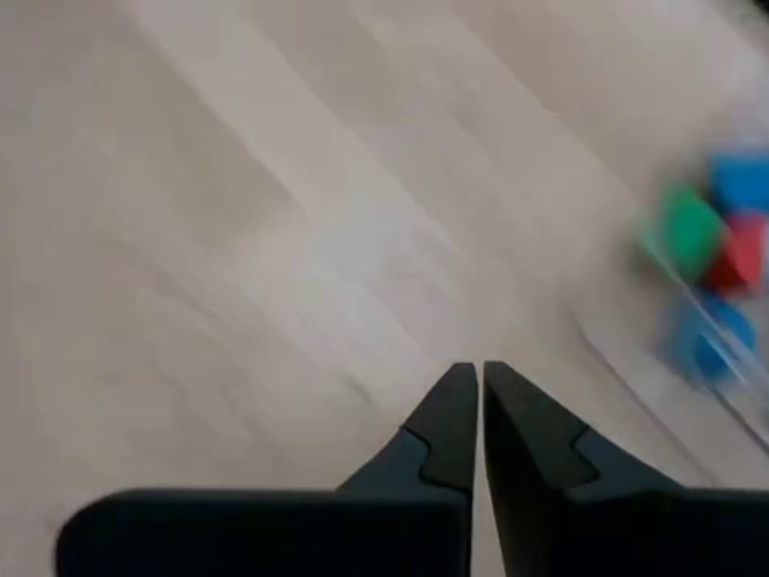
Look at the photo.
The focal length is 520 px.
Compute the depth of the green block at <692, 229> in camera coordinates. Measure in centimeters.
25.6 centimeters
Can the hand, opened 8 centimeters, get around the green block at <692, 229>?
yep
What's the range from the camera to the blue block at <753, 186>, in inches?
10.4 inches
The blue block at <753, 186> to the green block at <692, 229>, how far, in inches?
1.7 inches
